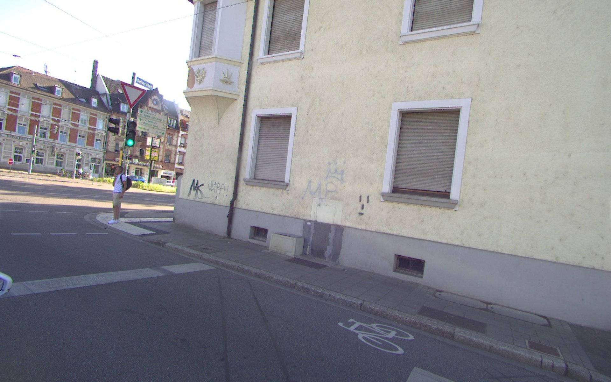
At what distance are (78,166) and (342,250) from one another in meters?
59.1

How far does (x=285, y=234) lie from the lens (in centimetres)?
793

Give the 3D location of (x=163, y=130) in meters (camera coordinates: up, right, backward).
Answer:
(2.34, -5.05, -11.06)

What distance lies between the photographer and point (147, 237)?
8.15 meters

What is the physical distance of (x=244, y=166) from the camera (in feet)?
29.4

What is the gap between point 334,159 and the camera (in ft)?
24.6

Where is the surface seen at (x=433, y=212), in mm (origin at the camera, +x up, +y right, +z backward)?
(-243, 2533, -6294)

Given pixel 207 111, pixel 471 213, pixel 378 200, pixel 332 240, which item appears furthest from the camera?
pixel 207 111

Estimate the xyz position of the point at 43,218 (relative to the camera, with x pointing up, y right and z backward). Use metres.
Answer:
(-0.52, -7.51, -8.96)

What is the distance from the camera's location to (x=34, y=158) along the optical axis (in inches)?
1828

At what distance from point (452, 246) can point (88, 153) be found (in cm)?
6127

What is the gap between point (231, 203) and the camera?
8.90 meters

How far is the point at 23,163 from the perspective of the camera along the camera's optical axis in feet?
149

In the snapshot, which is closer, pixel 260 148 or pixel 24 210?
pixel 260 148

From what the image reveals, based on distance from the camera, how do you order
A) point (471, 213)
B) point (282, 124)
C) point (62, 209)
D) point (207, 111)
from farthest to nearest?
point (62, 209)
point (207, 111)
point (282, 124)
point (471, 213)

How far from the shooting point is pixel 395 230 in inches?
263

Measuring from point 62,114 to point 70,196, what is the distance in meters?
44.1

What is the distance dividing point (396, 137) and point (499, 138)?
74.5 inches

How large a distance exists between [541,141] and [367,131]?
10.5 feet

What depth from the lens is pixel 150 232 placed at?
884cm

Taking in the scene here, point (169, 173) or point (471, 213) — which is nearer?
point (471, 213)

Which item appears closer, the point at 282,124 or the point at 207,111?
the point at 282,124

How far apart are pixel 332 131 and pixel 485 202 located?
3592mm
